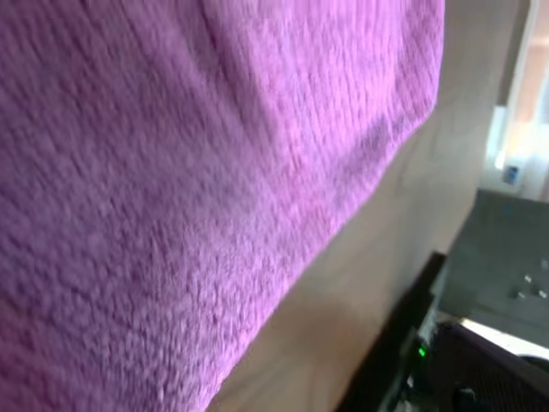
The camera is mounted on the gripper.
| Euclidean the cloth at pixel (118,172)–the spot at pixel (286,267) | 94 millimeters |
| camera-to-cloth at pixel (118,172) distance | 89 millimeters |
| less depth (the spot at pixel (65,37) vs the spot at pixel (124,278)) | The spot at pixel (65,37) |
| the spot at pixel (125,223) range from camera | 94 millimeters |
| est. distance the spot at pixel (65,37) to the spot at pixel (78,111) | 15 millimeters |
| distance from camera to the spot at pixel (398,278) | 389 millimeters |
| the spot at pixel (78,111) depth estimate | 78 millimeters |
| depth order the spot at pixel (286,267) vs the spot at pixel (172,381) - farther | The spot at pixel (286,267) |
